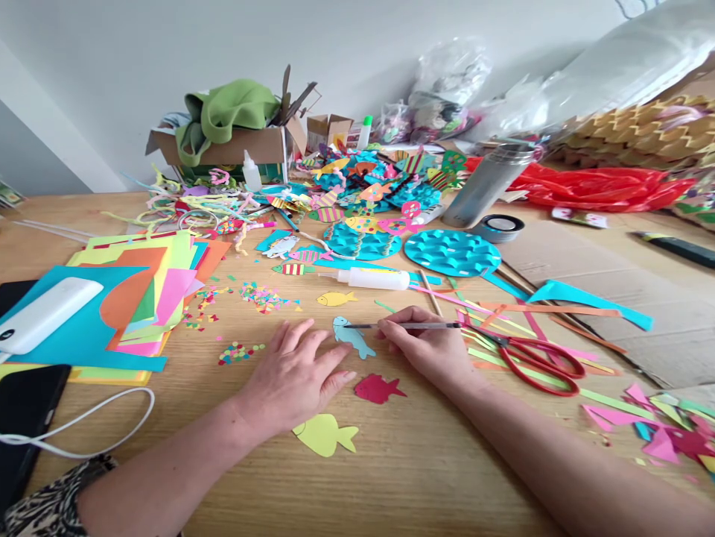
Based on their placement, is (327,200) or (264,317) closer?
(264,317)

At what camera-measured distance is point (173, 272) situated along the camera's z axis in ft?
1.11

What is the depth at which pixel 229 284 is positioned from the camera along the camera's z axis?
0.35 m

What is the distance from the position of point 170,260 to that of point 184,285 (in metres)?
0.08

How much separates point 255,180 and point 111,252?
1.320ft

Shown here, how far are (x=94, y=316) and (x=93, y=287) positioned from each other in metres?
0.07

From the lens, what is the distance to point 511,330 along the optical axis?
38.7 cm

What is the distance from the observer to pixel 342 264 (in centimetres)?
42.6

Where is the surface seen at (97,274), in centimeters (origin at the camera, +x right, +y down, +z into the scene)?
(-45.6, 1.4, 30.4)

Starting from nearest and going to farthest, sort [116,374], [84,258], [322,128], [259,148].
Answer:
[116,374] → [84,258] → [259,148] → [322,128]

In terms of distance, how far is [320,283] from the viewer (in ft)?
1.27

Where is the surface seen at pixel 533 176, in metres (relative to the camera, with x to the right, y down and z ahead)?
(0.381, -0.277, 0.673)

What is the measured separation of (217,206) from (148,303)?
301 mm

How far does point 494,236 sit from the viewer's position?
0.51 meters

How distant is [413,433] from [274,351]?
176 millimetres

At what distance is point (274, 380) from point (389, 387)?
0.14 metres

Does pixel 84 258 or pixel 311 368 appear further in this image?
pixel 84 258

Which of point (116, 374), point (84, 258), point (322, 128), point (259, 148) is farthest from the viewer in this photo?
point (322, 128)

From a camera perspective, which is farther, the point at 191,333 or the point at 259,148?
the point at 259,148

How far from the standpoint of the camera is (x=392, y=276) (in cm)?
38.5

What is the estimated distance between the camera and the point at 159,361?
245mm

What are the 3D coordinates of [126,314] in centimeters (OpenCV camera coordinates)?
(-34.2, 9.3, 27.0)

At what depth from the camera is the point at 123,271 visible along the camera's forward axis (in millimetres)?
319
